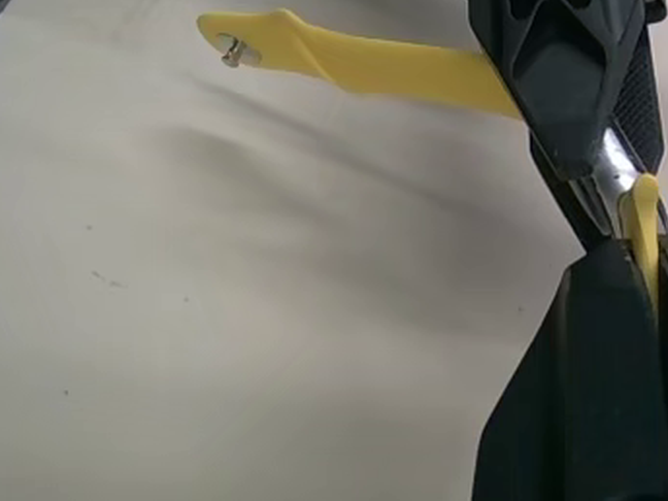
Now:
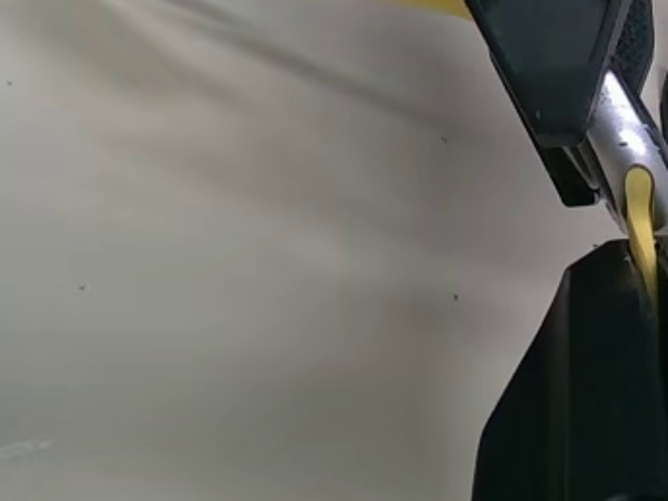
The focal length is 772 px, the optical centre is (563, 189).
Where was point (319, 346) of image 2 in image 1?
[442, 498]
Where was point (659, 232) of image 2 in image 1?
on the gripper
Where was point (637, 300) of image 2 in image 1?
on the gripper
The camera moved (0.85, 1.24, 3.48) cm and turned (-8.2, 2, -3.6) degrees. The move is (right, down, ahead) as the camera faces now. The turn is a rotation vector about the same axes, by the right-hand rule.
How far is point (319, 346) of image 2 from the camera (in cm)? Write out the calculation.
Same point in image 1: (442, 498)
Lens distortion: small
Without the rotation = (442, 498) rotated by (8.2, -2, 3.6) degrees = (405, 369)
Shift in x = 405 - 319 = 86 px
Pixels from centre = 405 - 563 = -158 px
Depth = (focal length * move right - pixels from centre * move ahead) / shift = (772 * 0.85 - (-158) * 3.48) / 86 = (656.2 - (-549.84)) / 86 = 1206.04 / 86 = 14.0 cm
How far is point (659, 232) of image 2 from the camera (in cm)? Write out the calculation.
Same point in image 1: it moves with the camera, so can't triangulate
Depth by eye ~ 9.6 cm
